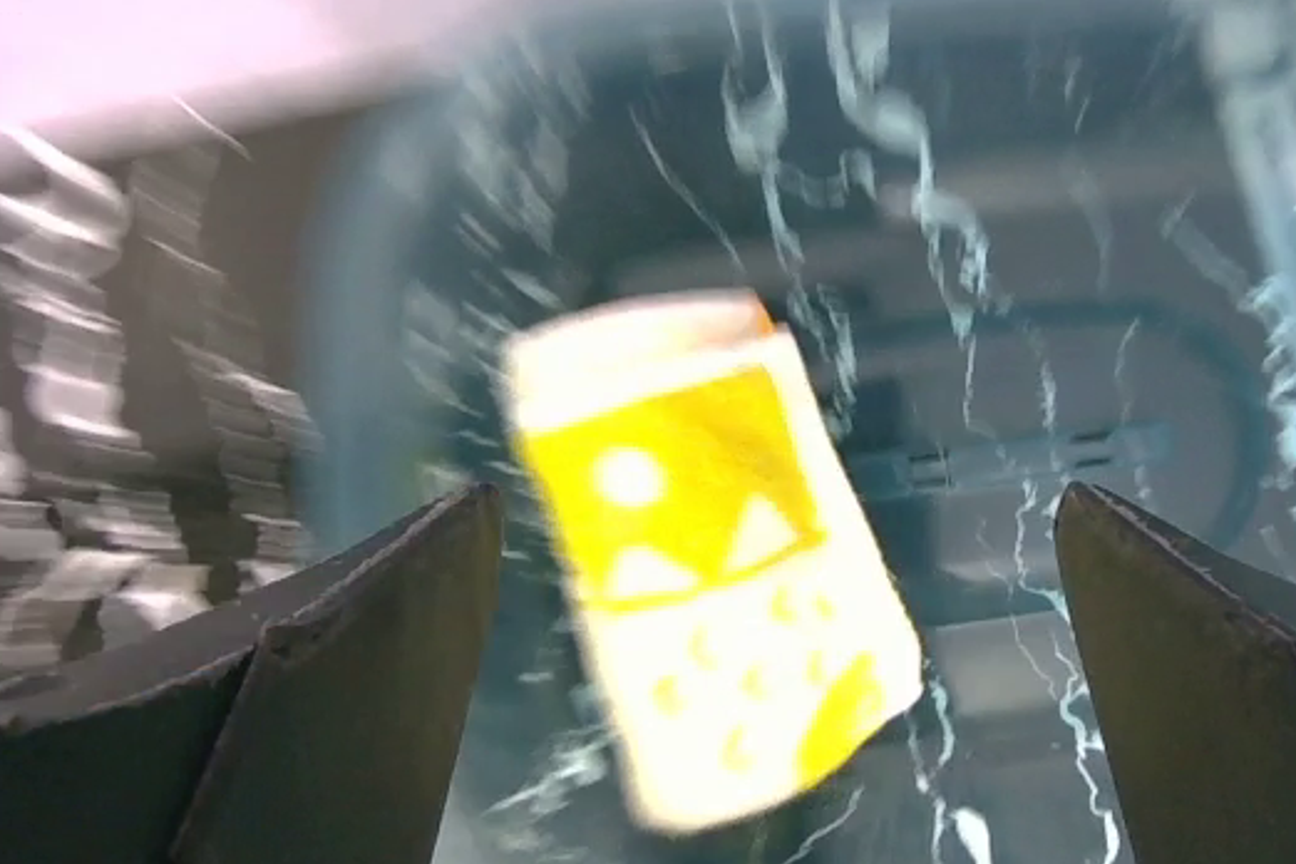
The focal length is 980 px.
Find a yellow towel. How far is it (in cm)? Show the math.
Pixel: (746, 639)
Edges: (640, 301), (796, 794)
Size in pixels = √((796 - 640)² + (794 - 301)²) = 517 px
Real size ≈ 13.3 cm
Distance = focal length · real size / size in pixels = 980 · 13.3 / 517 = 25.2 cm
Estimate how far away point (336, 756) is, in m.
0.096
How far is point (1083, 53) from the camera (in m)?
0.328
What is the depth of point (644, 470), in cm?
24.4
